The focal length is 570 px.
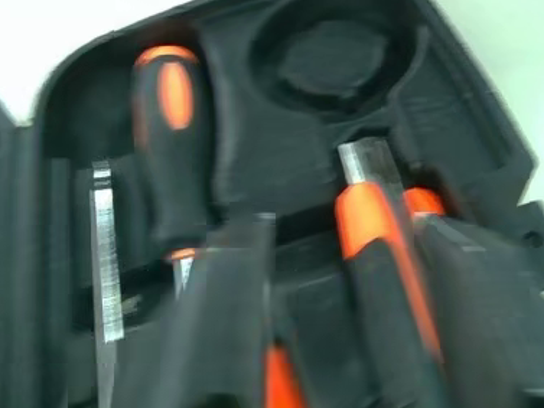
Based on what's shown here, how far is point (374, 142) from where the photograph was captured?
0.168 meters

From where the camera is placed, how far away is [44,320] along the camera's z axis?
16.3cm

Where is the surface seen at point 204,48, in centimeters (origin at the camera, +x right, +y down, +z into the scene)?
(-2.4, -5.5, 20.1)

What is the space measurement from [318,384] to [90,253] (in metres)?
0.083

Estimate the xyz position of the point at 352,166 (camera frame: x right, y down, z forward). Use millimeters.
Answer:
(23, -11, 161)

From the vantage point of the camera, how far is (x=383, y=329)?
127 millimetres

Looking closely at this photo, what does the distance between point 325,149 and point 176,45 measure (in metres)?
0.077

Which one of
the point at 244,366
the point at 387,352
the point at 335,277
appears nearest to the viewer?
the point at 244,366

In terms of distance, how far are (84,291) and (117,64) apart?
8.9cm

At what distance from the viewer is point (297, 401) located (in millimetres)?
135

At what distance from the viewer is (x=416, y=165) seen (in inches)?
6.15

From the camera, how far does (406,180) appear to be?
0.519 feet

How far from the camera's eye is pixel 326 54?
0.625 feet

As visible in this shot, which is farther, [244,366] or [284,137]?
[284,137]

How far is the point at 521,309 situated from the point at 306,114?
0.118 metres

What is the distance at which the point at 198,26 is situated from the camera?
0.205 metres

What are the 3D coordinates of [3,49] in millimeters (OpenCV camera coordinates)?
(-127, -74, 275)

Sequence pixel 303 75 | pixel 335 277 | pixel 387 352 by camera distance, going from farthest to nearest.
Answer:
1. pixel 303 75
2. pixel 335 277
3. pixel 387 352

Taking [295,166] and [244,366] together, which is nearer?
[244,366]

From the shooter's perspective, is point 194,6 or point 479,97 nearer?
point 479,97

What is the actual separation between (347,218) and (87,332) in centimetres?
8.0

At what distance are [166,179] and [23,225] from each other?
46 mm

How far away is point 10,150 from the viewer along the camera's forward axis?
0.647 ft
